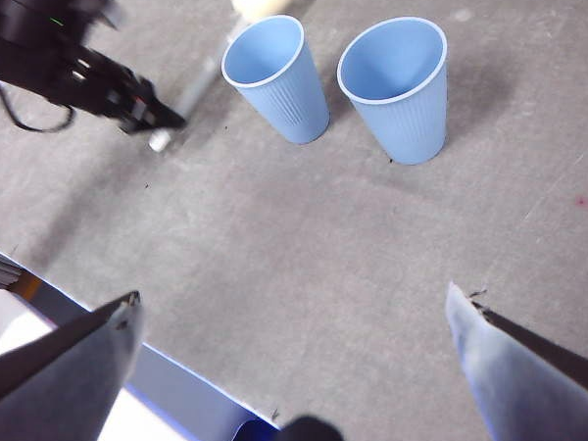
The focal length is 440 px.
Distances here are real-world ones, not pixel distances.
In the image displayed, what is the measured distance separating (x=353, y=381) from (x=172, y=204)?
0.952 ft

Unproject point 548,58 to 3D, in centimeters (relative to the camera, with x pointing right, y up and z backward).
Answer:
(22.9, 14.6, -39.5)

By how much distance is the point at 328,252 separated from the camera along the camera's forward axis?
0.406m

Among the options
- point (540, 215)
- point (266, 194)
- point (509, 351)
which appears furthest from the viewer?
point (266, 194)

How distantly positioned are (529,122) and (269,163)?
0.253 meters

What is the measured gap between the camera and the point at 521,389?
0.321 ft

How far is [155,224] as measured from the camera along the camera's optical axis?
51.3 cm

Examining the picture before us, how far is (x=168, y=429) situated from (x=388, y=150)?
326 mm

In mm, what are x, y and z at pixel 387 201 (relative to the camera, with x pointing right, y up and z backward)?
(86, 18, -403)

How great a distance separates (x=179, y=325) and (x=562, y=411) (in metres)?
0.395

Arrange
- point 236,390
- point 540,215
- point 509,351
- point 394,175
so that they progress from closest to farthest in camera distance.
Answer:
1. point 509,351
2. point 540,215
3. point 236,390
4. point 394,175

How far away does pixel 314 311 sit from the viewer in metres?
0.387

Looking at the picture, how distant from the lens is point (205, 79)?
1.911 ft

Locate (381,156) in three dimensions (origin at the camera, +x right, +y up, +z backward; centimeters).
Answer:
(8.5, 6.2, -42.6)

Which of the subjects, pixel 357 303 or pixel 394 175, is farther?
pixel 394 175

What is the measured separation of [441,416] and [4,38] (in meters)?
0.451

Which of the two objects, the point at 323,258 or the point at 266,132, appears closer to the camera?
the point at 323,258

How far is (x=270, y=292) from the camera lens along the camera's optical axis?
0.413 m

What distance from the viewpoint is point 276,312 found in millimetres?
402

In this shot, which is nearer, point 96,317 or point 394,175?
point 96,317

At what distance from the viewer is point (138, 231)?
51.9 centimetres

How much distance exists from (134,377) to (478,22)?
1.651 ft

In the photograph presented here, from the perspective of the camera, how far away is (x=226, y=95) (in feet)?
1.838
